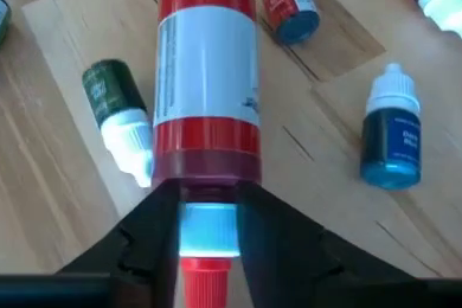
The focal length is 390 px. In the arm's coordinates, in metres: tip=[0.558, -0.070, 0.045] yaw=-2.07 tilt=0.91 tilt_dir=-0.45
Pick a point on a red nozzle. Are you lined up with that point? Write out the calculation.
Red nozzle: at (204, 290)
Spot straight below the gripper: (214, 200)
Offset right in the picture ≈ -0.004 m
Offset up in the picture ≈ -0.024 m
Picture right, in the arm's axes = (cos(yaw), sin(yaw)) = (cos(-2.07), sin(-2.07)) = (-0.479, -0.878)
Picture up, in the arm's axes = (-sin(yaw), cos(yaw)) = (0.878, -0.479)
Move = offset right × picture right + offset up × picture up = -0.004 × (-0.479, -0.878) + (-0.024) × (0.878, -0.479) = (-0.019, 0.015) m
Target = tip + move = (0.558, -0.070) + (-0.019, 0.015) = (0.539, -0.055) m
Length of the move = √((-0.019)² + 0.015²) = 0.024 m
Lined up (within 0.02 m)? 0.024 ≥ 0.02, so no
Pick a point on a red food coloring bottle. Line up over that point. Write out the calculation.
Red food coloring bottle: at (207, 71)
Spot straight below the gripper: (214, 200)
Offset right in the picture ≈ -0.001 m
Offset up in the picture ≈ 0.031 m
Picture right, in the arm's axes = (cos(yaw), sin(yaw)) = (cos(-2.07), sin(-2.07)) = (-0.479, -0.878)
Picture up, in the arm's axes = (-sin(yaw), cos(yaw)) = (0.878, -0.479)
Move = offset right × picture right + offset up × picture up = -0.001 × (-0.479, -0.878) + 0.031 × (0.878, -0.479) = (0.028, -0.014) m
Target = tip + move = (0.558, -0.070) + (0.028, -0.014) = (0.586, -0.084) m
Length of the move = √(0.028² + (-0.014)²) = 0.031 m
Lined up already (within 0.02 m)? 0.031 ≥ 0.02, so no
